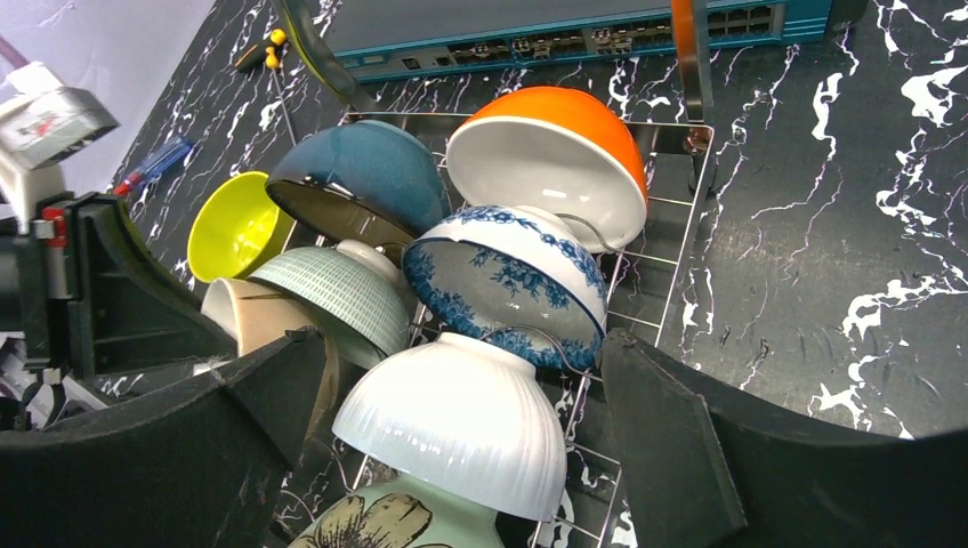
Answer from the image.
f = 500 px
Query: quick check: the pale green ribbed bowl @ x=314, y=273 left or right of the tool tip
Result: Left, as far as I can tell.
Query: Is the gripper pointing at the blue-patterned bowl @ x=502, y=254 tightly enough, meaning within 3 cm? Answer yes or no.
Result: No
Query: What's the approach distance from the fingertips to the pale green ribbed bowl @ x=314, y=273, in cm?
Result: The pale green ribbed bowl @ x=314, y=273 is 10.1 cm ahead.
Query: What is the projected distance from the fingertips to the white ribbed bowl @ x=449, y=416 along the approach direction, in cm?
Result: Around 0.7 cm forward.
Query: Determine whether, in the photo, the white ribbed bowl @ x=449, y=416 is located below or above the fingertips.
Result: In the photo, the white ribbed bowl @ x=449, y=416 is below the fingertips.
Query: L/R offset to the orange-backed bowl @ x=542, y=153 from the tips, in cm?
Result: It's 4.2 cm right.
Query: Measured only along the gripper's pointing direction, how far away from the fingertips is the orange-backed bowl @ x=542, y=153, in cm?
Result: Still 14.9 cm.
